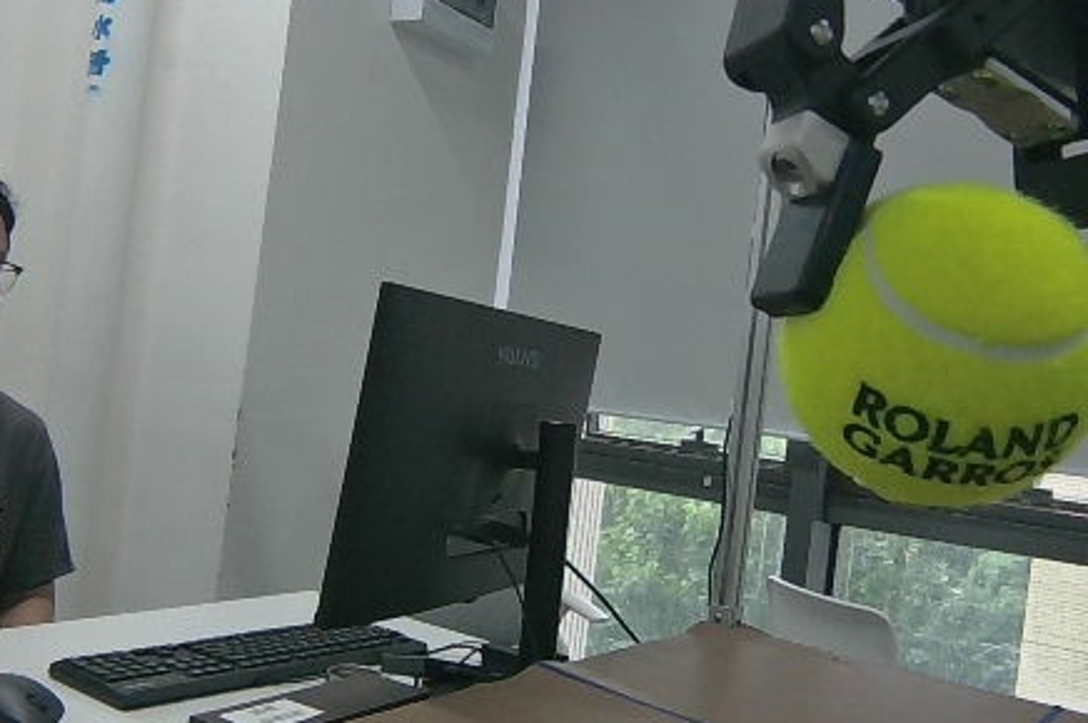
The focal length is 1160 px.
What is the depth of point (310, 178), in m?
2.43
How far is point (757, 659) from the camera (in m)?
1.24
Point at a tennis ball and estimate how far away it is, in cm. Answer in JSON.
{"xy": [954, 365], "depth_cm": 21.7}
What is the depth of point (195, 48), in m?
2.44
